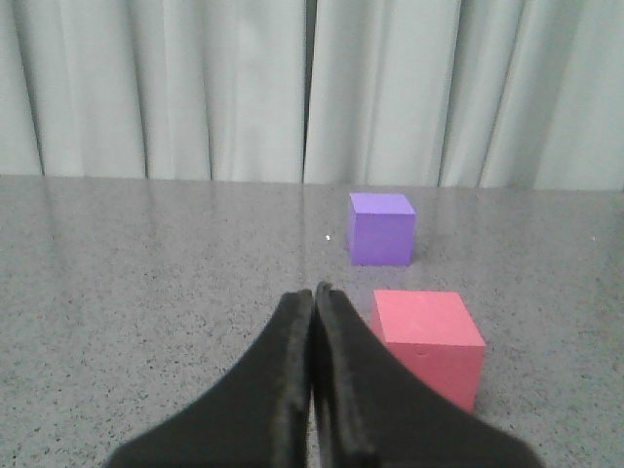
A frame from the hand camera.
Query: closer one? the spot at (x=111, y=263) / the spot at (x=475, y=339)
(a) the spot at (x=111, y=263)
(b) the spot at (x=475, y=339)
Result: b
Query: Which of the spot at (x=214, y=420) and the spot at (x=170, y=294) is at the front, depth-wise?
(a) the spot at (x=214, y=420)
(b) the spot at (x=170, y=294)
Result: a
Query: The spot at (x=108, y=141) — depth?
(a) 137.5cm
(b) 71.1cm
Result: b
Query: what is distance of the spot at (x=509, y=345) to the camera
(a) 76.2cm
(b) 19.0cm
(c) 38.1cm
Result: c
Query: What's the spatial distance between the spot at (x=108, y=141) and the spot at (x=170, y=294)?
(a) 79.6cm
(b) 17.3cm
(c) 8.1cm
(d) 37.2cm
Result: d
Query: What distance is the spot at (x=66, y=179) from the camera at?
(a) 157.3cm
(b) 742.7cm
(c) 72.4cm
(d) 341.8cm
Result: c
